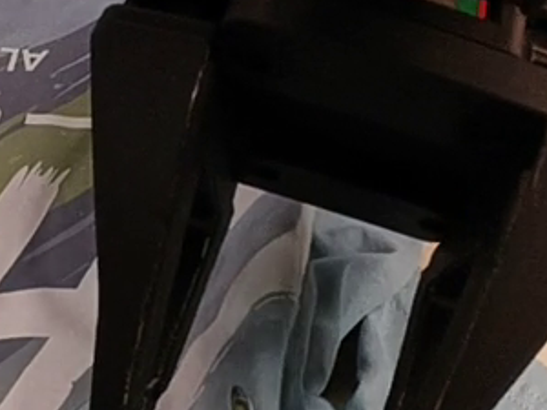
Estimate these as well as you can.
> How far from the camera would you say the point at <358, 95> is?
Estimated at 9.9 cm.
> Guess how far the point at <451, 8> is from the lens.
9.4 cm, roughly.
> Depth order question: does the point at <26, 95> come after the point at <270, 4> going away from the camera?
yes
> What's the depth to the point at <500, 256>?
Roughly 8.7 cm.
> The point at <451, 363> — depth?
Its depth is about 8.9 cm.
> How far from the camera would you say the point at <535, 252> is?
Estimated at 8.7 cm.
